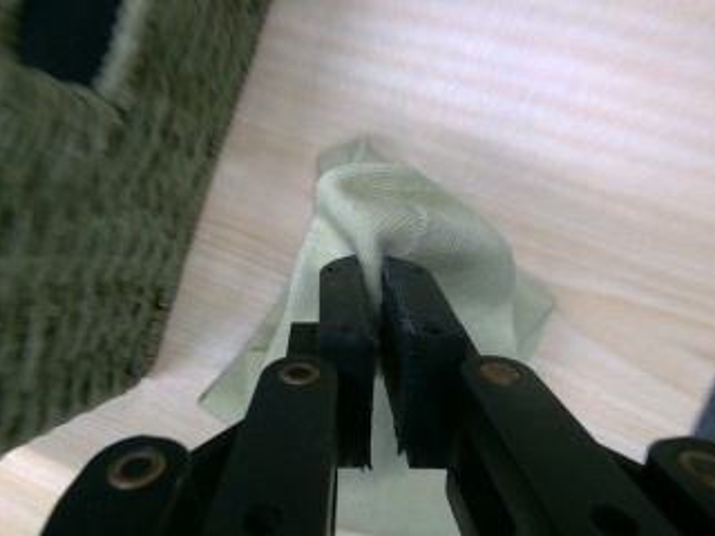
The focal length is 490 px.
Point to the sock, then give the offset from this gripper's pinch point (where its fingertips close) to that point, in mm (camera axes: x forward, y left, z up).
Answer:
(414, 235), offset (25, -14, 16)

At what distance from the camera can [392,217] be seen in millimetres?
134

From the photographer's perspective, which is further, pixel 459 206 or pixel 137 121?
pixel 459 206

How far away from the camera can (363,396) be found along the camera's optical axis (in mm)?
82

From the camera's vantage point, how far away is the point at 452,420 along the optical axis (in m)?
0.080

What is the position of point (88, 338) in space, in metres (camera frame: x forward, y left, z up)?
(0.130, 0.075, -0.019)

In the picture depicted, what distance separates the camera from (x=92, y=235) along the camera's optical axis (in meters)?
0.116

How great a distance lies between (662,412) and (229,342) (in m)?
0.149

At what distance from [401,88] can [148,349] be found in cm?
12.7

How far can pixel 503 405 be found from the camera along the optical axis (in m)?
0.067

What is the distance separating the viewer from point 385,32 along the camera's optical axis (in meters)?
0.165

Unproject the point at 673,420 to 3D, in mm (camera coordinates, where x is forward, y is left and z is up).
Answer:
(164, -103, -50)

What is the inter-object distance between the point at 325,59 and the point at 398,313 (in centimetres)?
11.4

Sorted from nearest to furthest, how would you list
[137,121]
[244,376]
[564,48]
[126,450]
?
[126,450] → [137,121] → [564,48] → [244,376]

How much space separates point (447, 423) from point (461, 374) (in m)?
0.011

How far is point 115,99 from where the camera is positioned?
106 millimetres

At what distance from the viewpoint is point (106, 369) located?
0.479ft
